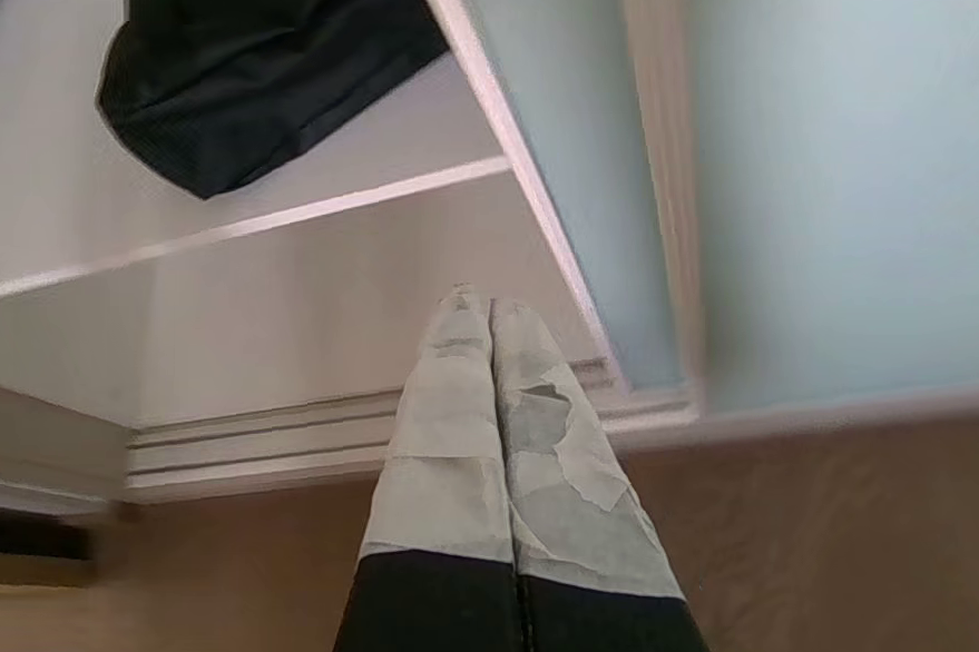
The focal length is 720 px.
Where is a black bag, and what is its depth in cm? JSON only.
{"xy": [258, 55], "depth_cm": 45.9}
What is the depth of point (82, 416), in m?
1.025
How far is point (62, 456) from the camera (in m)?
0.989
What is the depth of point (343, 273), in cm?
106.4
